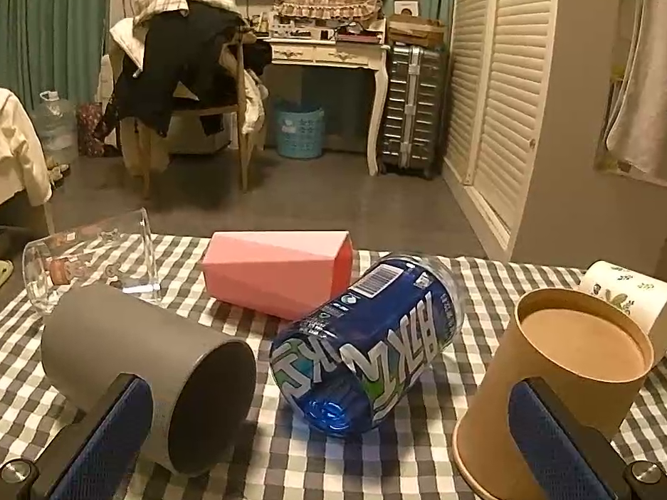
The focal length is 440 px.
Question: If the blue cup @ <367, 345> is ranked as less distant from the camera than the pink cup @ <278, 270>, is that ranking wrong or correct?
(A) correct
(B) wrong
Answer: (A)

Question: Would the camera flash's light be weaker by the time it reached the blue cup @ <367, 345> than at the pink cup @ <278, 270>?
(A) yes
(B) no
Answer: (B)

